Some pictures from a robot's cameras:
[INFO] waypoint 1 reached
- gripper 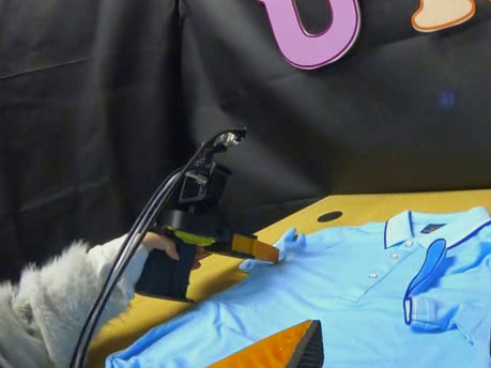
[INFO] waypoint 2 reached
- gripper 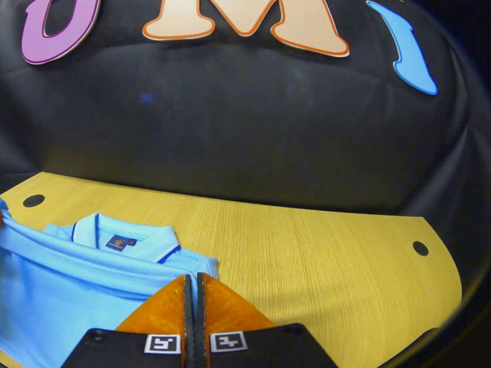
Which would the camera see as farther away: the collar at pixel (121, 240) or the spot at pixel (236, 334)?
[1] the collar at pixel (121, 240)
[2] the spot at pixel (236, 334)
1
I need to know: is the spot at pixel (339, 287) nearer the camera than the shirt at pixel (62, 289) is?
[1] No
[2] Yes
1
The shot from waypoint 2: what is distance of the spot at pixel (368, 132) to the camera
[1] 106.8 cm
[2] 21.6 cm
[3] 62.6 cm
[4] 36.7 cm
4
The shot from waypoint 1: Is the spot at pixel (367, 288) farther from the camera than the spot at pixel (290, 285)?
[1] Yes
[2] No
2
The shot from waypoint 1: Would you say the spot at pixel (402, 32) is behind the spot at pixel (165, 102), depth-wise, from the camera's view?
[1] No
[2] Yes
1
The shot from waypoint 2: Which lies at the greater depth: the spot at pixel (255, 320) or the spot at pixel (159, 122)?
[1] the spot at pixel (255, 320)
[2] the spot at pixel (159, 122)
2
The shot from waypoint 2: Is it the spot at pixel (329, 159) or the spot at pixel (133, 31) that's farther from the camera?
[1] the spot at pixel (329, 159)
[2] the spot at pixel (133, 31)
1
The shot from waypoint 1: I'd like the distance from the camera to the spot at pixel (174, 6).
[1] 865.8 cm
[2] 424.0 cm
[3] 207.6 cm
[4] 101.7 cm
4
